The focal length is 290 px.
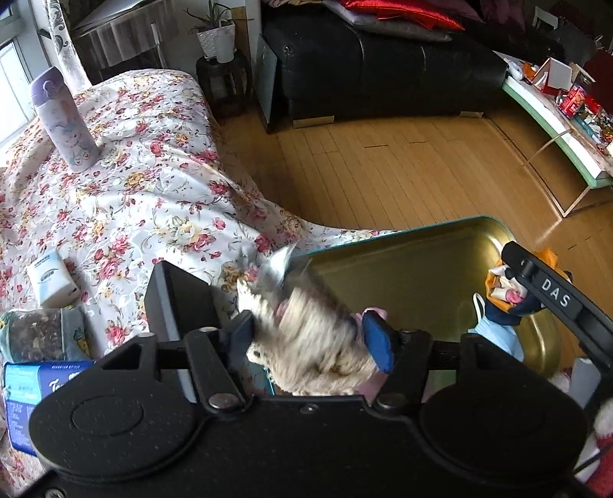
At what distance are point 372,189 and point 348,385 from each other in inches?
29.66

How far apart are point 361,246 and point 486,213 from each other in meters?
0.73

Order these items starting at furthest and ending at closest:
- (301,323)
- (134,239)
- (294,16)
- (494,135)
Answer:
(494,135) → (294,16) → (134,239) → (301,323)

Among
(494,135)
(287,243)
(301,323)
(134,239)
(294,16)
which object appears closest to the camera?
(301,323)

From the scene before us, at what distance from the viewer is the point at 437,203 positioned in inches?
31.20

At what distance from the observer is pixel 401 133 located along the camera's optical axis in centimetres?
95.1

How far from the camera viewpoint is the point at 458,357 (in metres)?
0.08

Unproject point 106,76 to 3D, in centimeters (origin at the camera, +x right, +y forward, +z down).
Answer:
(-57.2, 54.4, -49.1)

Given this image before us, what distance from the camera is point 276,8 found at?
789 millimetres

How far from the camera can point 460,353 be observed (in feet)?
0.25

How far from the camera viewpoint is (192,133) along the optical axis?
14.48 inches

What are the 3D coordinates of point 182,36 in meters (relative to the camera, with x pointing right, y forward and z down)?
(-0.436, 0.715, -0.741)

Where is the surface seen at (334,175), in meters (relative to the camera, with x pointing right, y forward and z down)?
(0.077, 0.838, -0.223)

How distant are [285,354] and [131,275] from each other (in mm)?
215

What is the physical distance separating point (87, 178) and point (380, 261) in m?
0.42

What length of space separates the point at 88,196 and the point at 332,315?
35.8 centimetres

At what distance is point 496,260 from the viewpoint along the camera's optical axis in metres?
0.28

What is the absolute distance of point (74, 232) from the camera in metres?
0.28

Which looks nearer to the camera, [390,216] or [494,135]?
[390,216]

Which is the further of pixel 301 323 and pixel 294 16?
pixel 294 16

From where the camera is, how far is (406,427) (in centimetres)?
5.0

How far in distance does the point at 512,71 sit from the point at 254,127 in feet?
3.76

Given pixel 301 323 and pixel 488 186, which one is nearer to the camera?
pixel 301 323
